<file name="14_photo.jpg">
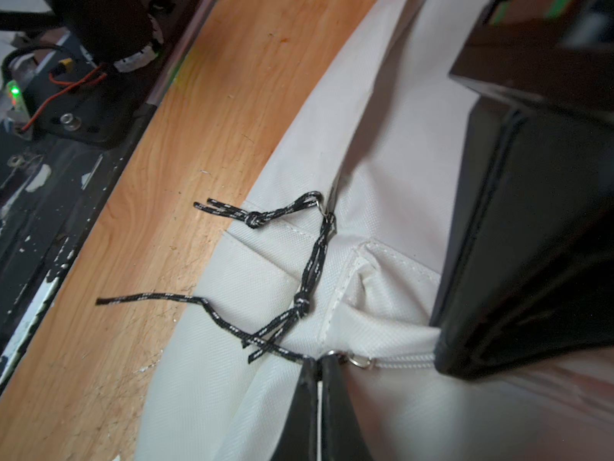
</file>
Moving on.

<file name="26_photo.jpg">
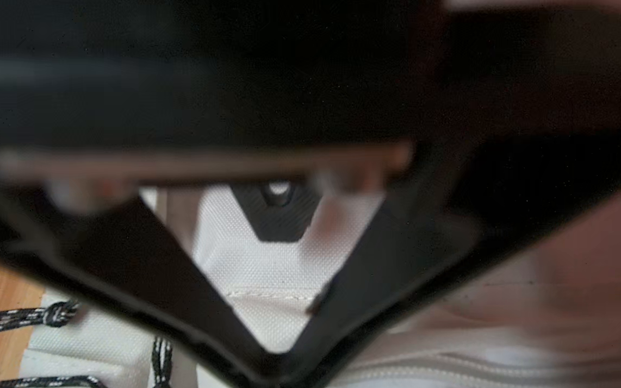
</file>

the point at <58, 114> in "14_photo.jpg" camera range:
230 mm
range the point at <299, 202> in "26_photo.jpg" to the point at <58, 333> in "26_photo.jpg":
114 mm
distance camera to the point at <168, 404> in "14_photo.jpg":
136 mm
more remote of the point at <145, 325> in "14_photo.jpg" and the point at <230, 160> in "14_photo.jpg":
the point at <230, 160> in "14_photo.jpg"
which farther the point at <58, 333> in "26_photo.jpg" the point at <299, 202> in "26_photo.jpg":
the point at <58, 333> in "26_photo.jpg"
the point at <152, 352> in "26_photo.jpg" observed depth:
127 mm
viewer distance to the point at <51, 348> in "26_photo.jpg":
136 mm
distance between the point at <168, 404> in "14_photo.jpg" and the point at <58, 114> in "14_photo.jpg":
245 mm
